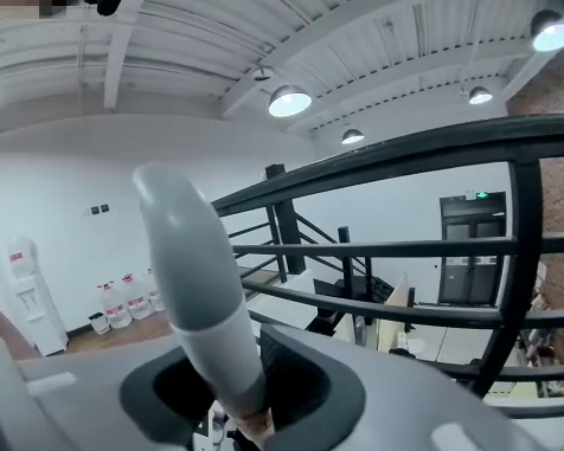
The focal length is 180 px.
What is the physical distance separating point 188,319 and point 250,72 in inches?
126.85

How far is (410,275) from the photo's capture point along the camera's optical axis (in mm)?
4690

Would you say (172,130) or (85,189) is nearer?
(85,189)

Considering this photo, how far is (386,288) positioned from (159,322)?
549.5cm

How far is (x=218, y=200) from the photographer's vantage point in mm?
738

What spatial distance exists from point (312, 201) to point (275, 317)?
3782 millimetres

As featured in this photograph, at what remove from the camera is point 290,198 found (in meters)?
0.53

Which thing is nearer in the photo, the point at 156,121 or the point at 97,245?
the point at 97,245

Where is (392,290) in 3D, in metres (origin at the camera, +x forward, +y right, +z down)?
(4.618, 3.165, 1.755)

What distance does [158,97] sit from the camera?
1.95 meters

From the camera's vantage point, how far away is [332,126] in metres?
5.20

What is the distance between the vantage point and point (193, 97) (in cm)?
240.8

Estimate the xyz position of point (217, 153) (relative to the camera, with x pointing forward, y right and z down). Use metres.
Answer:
(2.774, -1.047, -1.236)

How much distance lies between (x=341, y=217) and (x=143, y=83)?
5.52 m

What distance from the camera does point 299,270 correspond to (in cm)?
193.0

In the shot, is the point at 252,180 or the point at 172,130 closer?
the point at 172,130

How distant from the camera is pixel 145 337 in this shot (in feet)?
3.83
